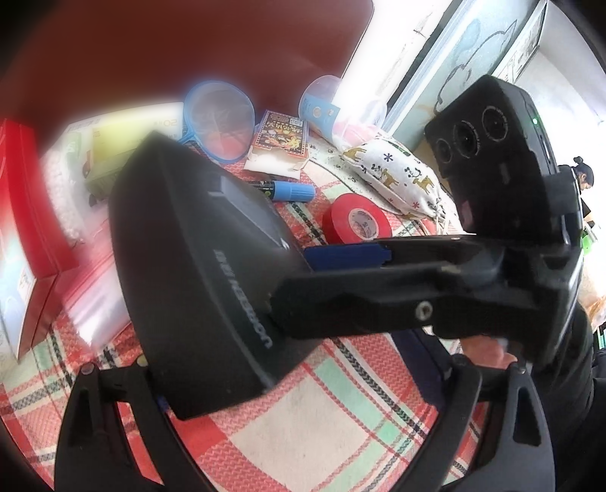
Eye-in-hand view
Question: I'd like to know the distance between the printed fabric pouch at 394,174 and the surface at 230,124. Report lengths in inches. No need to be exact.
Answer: 7 inches

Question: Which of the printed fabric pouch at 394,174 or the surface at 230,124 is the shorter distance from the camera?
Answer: the surface at 230,124

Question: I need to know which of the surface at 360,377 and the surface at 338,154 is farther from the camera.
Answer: the surface at 338,154

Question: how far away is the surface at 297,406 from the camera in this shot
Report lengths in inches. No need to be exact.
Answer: 5 inches

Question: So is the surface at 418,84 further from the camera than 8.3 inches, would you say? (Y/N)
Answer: Y

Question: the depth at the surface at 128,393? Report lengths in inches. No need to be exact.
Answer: 2 inches

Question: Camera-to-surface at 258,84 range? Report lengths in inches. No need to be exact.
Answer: 7 inches

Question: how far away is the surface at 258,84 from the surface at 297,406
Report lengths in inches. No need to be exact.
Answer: 11 inches

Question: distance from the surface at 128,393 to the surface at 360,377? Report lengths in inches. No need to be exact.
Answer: 6 inches

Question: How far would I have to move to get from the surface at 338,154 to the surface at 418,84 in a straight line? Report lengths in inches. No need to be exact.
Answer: 18 inches

